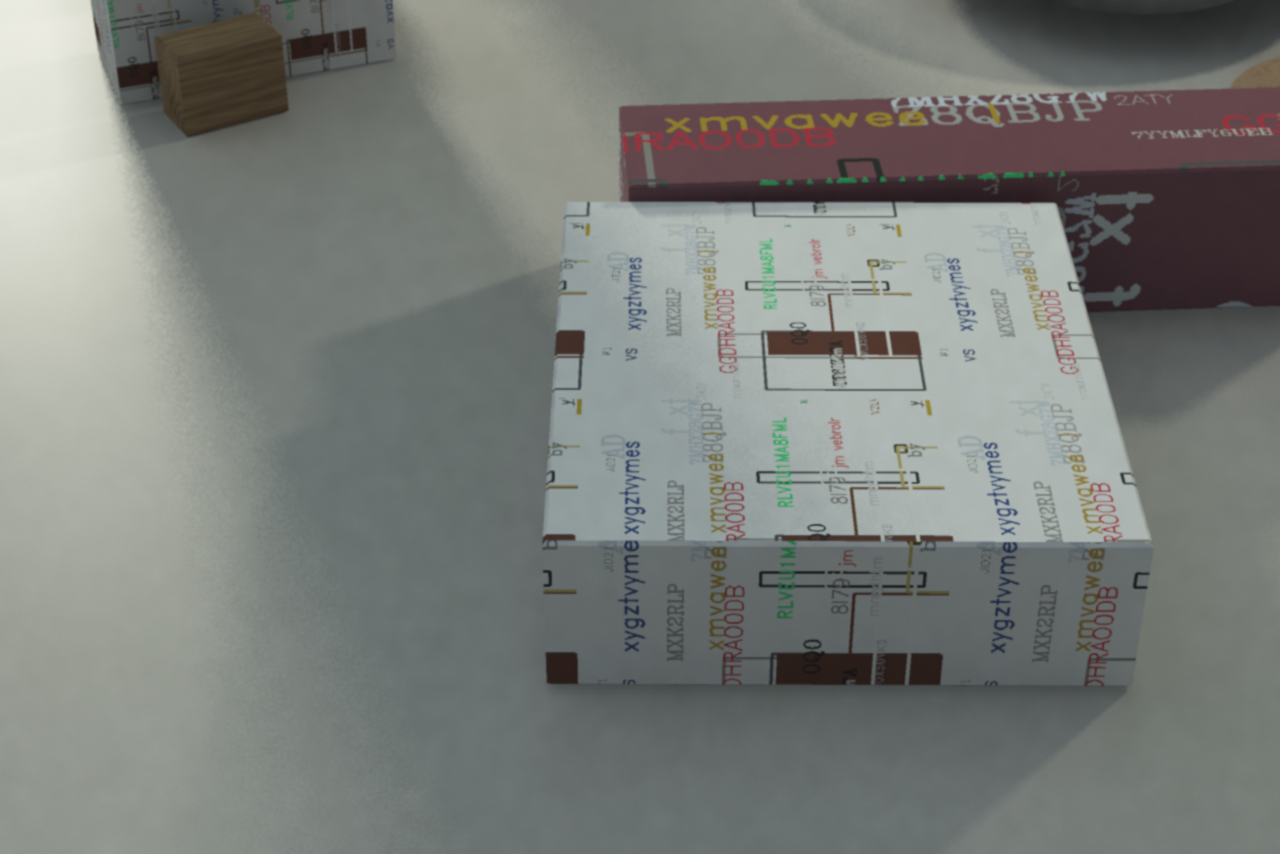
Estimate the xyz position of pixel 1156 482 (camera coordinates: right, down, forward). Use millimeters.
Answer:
(125, 13, 562)

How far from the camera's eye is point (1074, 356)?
0.536m

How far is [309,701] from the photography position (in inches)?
19.60

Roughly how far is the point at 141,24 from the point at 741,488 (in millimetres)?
310

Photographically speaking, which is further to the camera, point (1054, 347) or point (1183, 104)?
point (1183, 104)

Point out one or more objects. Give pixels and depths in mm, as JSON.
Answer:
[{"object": "block", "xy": [222, 74], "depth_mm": 701}]

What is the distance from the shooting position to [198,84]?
698 mm

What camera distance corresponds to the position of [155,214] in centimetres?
66.8

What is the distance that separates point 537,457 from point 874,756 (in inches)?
5.10

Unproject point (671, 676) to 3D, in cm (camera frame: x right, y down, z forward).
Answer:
(0.7, 5.4, 50.0)

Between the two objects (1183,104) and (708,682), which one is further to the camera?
(1183,104)

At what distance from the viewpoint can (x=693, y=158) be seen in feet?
1.987

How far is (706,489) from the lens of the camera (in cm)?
49.4

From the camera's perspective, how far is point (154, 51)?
28.24 inches

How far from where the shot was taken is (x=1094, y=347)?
53.9 centimetres

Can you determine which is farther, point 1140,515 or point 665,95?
point 665,95

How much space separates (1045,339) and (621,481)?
0.113 metres

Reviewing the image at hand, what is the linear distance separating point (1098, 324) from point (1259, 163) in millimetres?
59
